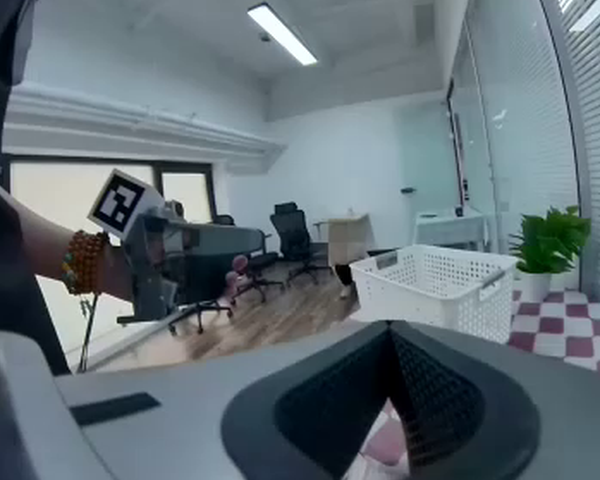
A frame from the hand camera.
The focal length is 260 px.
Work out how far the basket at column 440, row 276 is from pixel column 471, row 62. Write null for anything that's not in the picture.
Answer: About 170.7 cm.
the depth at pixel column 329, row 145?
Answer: I'd say 348.1 cm.
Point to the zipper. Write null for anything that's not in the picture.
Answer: null
